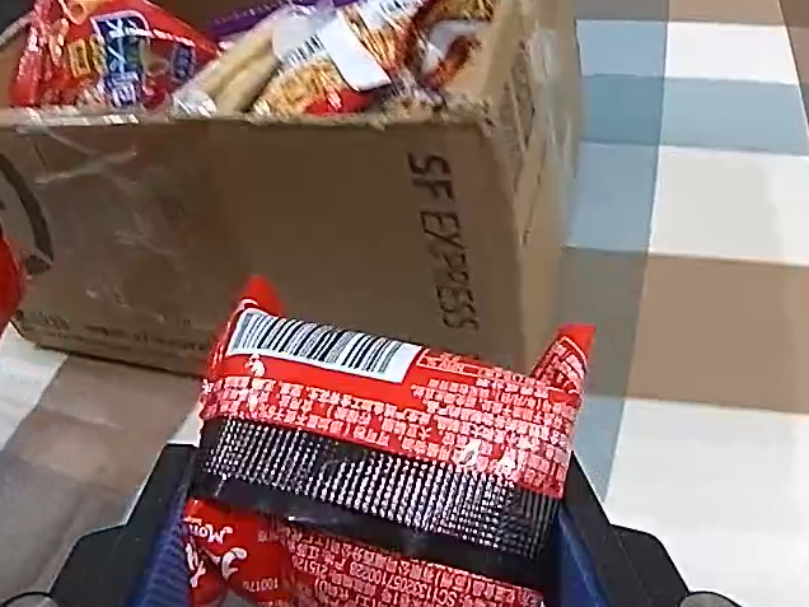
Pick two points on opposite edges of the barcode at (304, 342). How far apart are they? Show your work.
Physical size ≈ 2.7 cm
Endpoints: (233, 330), (412, 360)
Size in pixels = √((412 - 233)² + (360 - 330)²) = 181 px
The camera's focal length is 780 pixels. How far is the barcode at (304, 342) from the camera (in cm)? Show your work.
Distance = focal length · physical size / size in pixels = 780 · 2.7 / 181 = 11.6 cm
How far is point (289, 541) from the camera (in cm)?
10.1
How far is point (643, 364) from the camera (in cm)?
21.4
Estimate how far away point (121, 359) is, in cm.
25.9
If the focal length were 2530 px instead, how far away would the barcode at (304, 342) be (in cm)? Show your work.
Distance = focal length · physical size / size in pixels = 2530 · 2.7 / 181 = 37.7 cm
